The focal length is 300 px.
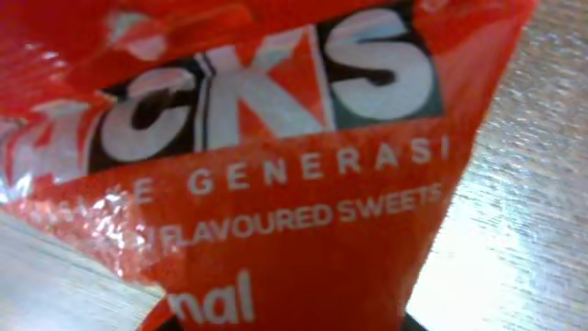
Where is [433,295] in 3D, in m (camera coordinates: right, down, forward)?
(0.048, 0.044, 0.100)

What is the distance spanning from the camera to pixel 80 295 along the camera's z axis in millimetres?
149

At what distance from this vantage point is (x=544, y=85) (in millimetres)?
68

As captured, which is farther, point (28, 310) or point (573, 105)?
point (28, 310)

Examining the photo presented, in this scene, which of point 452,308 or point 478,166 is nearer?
point 478,166

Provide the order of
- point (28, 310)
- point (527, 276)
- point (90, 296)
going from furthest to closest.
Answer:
point (28, 310) → point (90, 296) → point (527, 276)

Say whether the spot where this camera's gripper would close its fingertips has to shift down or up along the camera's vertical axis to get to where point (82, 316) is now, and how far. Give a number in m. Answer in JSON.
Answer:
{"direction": "down", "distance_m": 0.047}

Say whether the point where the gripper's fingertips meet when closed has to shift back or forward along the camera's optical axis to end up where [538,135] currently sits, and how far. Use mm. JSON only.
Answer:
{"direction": "back", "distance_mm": 23}

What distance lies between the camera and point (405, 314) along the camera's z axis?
0.200 ft

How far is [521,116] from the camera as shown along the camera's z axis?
0.071 metres

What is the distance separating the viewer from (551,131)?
71 mm

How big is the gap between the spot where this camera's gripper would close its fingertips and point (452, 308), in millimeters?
57

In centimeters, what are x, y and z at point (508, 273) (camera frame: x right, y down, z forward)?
(6.6, 3.3, 9.0)

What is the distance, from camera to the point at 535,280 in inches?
3.51

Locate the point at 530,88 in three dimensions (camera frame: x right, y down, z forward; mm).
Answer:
(56, -18, 68)

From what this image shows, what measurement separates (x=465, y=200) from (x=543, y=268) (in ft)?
0.107

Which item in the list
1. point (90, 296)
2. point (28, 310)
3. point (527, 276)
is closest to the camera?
point (527, 276)

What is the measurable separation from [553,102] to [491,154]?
0.017 m

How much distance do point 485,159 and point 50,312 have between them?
0.220m

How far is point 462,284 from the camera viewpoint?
95mm

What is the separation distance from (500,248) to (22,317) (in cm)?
24.5

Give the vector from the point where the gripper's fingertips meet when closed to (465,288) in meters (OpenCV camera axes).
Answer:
(0.057, 0.005, 0.001)

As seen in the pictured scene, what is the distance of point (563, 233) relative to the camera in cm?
8.1

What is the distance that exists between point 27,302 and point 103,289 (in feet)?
0.209

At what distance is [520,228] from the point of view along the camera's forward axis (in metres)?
0.083

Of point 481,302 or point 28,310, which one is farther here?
point 28,310
